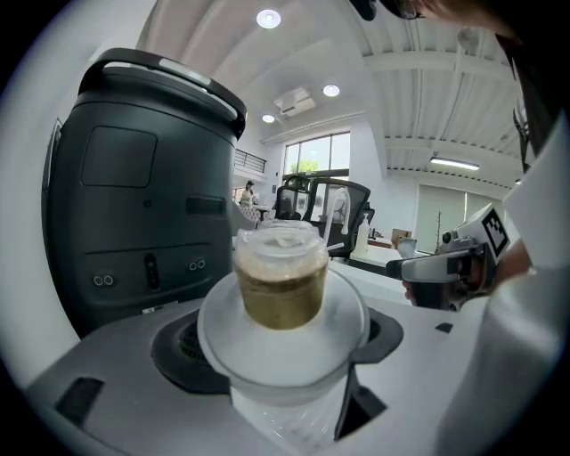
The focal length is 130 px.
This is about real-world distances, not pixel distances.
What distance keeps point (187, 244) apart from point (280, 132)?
7.374m

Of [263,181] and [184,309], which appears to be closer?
[184,309]

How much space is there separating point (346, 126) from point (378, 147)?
10.356ft

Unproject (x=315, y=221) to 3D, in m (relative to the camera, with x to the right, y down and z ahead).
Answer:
(0.253, -0.057, 1.020)

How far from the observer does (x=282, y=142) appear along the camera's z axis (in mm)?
6371

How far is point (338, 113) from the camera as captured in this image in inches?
158.63

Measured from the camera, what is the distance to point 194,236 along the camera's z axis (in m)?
0.307

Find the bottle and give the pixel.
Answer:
(280, 284)

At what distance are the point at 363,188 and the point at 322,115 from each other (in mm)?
5666

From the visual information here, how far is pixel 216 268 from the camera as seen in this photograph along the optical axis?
0.377 m

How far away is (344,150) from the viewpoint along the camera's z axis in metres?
4.713

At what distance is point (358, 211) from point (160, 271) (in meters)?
1.193

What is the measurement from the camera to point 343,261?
3.164 feet

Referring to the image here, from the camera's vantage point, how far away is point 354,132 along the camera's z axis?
414.6 centimetres

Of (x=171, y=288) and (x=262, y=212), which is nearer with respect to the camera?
(x=171, y=288)

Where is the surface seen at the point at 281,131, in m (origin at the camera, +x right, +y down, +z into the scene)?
(-0.051, -4.800, 5.776)

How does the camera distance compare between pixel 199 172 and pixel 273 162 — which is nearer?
pixel 199 172

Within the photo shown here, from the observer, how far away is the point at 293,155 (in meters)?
6.319
